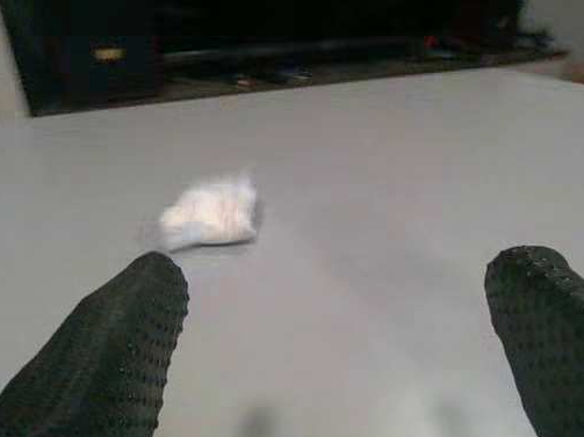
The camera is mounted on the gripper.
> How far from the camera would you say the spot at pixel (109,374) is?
About 6.4 cm from the camera.
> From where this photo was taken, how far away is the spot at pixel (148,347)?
7.7 cm.
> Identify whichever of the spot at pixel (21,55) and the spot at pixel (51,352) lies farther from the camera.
It would be the spot at pixel (21,55).
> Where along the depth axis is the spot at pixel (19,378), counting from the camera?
Depth: 6.2 cm.
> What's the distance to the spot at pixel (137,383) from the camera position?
It's roughly 7.2 cm from the lens.
